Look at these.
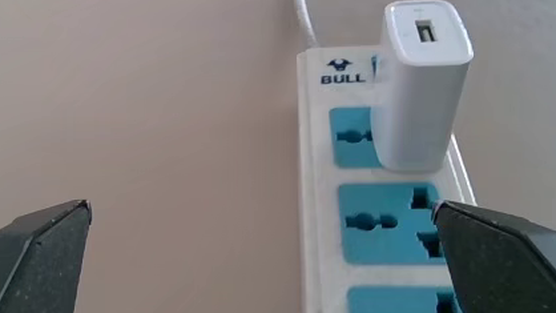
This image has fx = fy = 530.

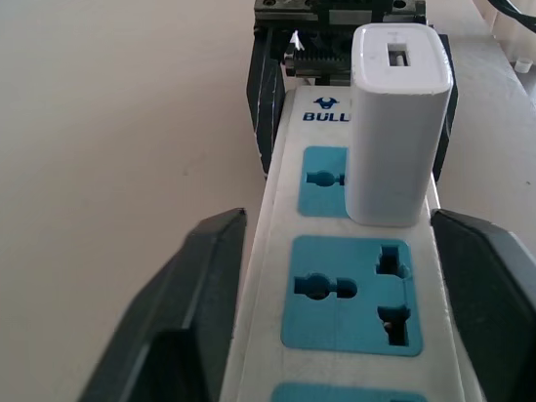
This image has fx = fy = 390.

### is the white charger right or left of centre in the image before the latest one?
Right.

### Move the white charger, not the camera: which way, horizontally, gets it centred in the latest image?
Left.

